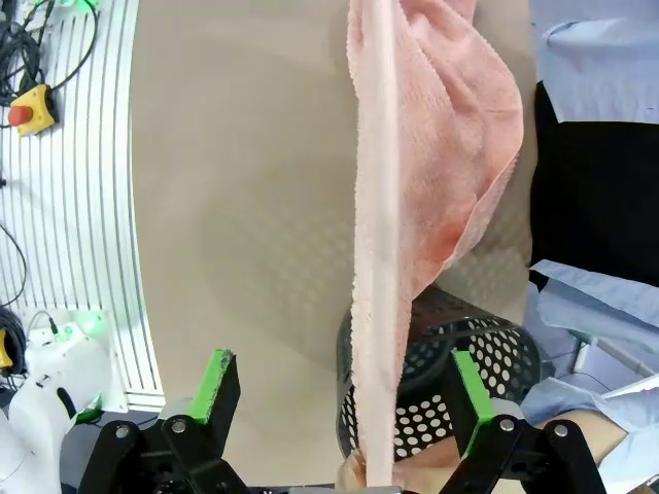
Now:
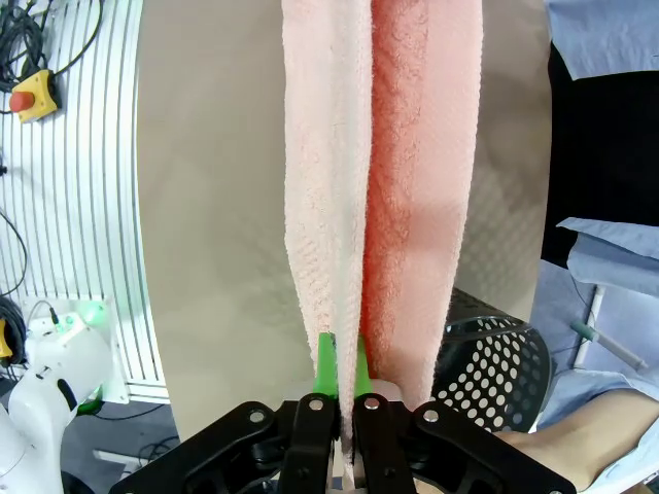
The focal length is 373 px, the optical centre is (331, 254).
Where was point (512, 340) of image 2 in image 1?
[502, 342]
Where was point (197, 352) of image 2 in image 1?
[193, 360]
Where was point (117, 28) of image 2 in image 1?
[112, 43]
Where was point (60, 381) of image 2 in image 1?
[59, 389]
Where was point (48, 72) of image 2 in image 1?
[46, 87]
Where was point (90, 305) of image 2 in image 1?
[88, 315]
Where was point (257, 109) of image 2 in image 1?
[248, 122]
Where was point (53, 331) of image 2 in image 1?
[52, 341]
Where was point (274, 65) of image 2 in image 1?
[263, 78]
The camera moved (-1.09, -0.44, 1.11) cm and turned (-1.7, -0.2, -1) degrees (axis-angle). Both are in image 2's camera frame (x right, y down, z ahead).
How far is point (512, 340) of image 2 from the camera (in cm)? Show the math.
Same point in image 1: (502, 342)
Lens distortion: too large to triangulate
Depth ≈ 42.1 cm
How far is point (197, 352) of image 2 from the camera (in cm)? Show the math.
Same point in image 1: (193, 360)
Lens distortion: too large to triangulate
Depth ≈ 51.4 cm
